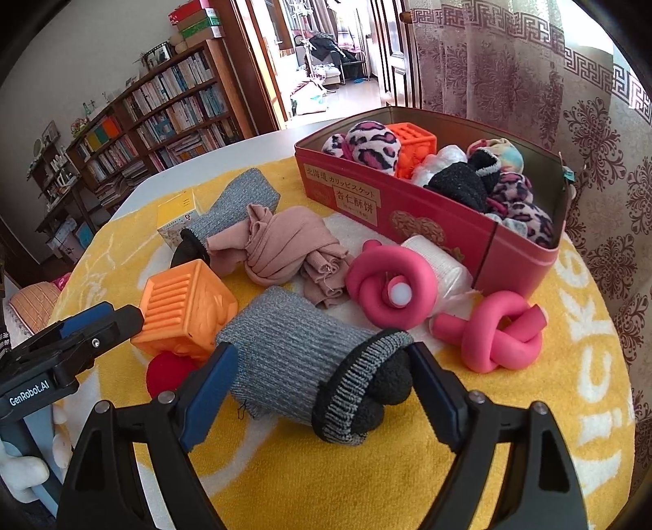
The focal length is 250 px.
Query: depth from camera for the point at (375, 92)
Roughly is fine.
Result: Approx. 112in.
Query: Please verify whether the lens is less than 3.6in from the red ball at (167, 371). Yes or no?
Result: No.
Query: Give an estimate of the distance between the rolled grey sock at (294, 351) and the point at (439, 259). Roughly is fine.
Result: Approx. 4in.
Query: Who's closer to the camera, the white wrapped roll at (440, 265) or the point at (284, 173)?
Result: The white wrapped roll at (440, 265).
